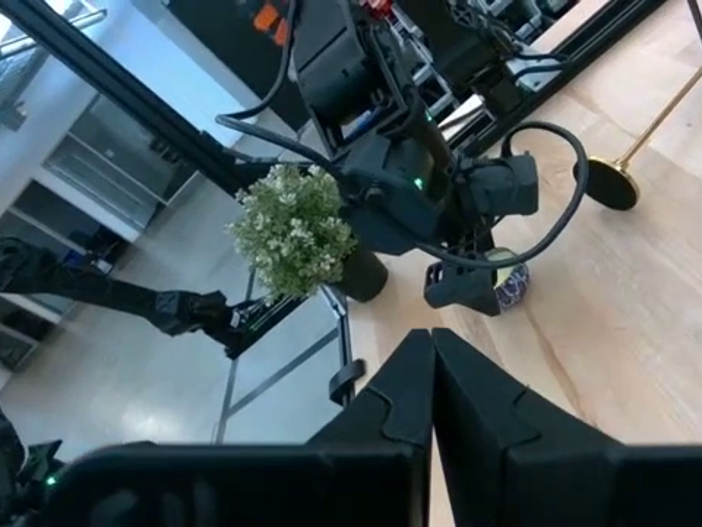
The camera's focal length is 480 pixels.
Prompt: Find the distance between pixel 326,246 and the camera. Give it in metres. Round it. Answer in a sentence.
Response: That's 0.6 m.

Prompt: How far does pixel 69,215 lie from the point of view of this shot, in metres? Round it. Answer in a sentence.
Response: It's roughly 5.6 m from the lens.

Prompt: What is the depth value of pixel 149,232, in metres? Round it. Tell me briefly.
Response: Depth: 6.1 m.

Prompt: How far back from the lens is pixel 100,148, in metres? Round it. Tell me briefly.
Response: Somewhere near 5.6 m.

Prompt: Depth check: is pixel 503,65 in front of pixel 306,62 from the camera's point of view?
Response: No.

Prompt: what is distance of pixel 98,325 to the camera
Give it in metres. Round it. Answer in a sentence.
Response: It's about 5.6 m away.

